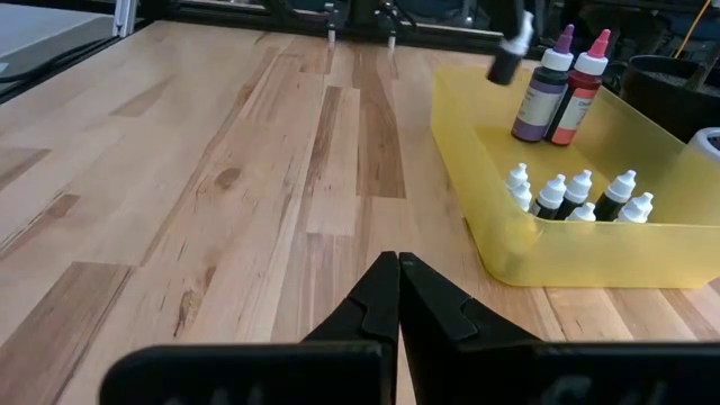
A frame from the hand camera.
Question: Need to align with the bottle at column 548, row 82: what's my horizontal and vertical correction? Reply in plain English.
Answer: Shift it 0.180 m to the right and 0.042 m up.

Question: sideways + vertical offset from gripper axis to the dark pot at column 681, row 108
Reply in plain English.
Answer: That's 0.268 m to the right and 0.023 m up.

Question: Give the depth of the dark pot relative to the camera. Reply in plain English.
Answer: About 0.316 m from the camera.

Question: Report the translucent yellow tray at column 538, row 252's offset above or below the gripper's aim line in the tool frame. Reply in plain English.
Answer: The up/down move of the end effector in its own frame that lines it up with the translucent yellow tray at column 538, row 252 is 0.052 m down.

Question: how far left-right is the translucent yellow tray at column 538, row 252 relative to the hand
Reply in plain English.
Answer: Best guess: 0.099 m to the right.

